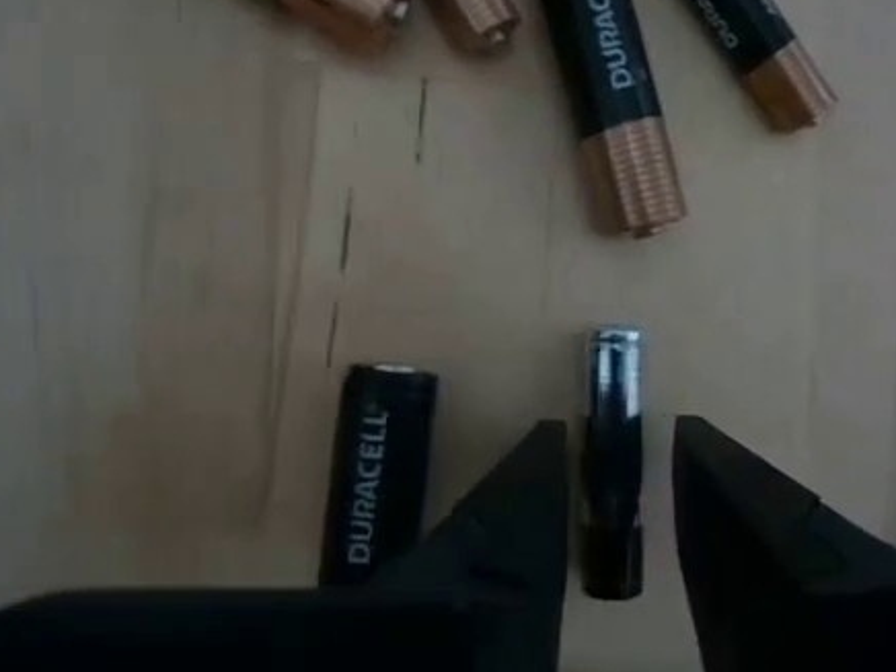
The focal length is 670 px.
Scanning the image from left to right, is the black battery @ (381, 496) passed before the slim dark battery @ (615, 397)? Yes.
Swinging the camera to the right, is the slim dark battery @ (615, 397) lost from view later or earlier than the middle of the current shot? Later.
